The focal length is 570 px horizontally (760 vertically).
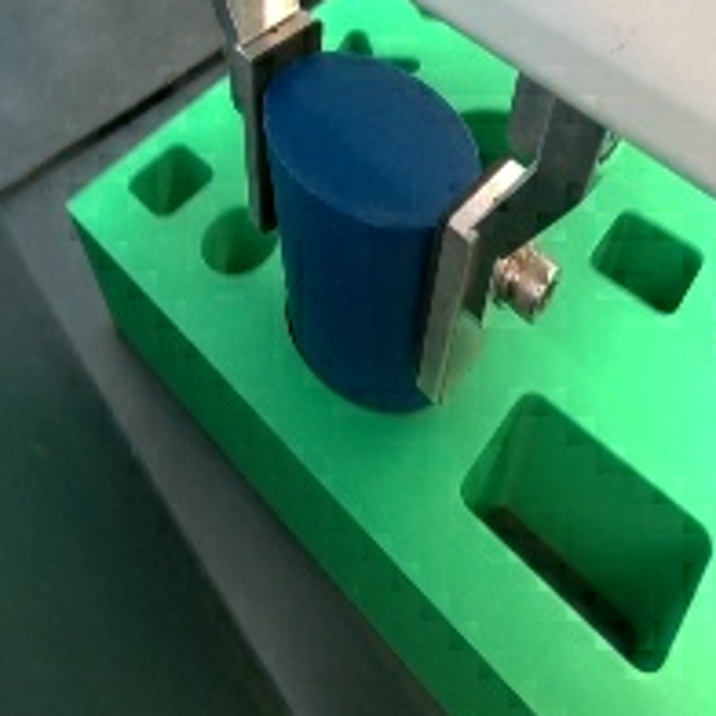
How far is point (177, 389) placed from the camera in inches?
8.55

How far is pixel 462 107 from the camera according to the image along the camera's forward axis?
0.24m

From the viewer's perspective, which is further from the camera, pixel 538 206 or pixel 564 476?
pixel 564 476

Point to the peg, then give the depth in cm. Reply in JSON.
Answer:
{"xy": [363, 242], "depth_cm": 11.9}

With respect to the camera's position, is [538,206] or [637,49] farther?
[538,206]

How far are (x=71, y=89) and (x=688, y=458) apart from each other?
12.19 inches

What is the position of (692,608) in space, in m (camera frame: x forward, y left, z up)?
(0.134, -0.077, -0.043)

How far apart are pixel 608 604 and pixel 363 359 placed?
102 mm

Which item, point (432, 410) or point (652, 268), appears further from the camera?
point (652, 268)

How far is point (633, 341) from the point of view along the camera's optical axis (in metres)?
0.17

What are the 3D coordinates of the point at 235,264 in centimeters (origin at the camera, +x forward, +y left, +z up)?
(21.9, 4.7, 2.7)

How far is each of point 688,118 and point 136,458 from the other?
0.640ft

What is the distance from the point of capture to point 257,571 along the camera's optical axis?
0.620ft

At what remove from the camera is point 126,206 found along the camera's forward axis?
0.694 feet

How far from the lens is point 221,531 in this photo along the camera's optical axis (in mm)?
196

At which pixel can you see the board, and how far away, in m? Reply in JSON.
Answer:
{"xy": [414, 524], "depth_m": 0.145}

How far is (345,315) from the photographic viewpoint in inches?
5.32

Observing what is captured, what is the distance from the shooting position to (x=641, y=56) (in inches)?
2.57

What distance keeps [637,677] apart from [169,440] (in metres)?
0.16
